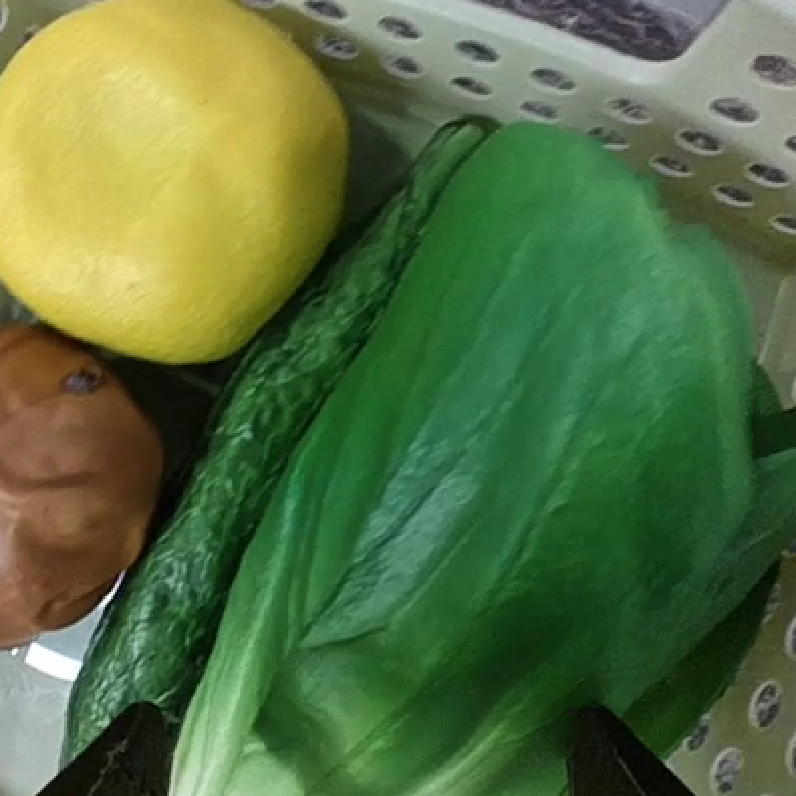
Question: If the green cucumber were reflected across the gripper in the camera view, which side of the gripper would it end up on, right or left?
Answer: Right

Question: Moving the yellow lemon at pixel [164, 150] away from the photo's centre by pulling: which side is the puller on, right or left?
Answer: Left

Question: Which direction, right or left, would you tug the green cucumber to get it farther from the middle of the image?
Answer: Left

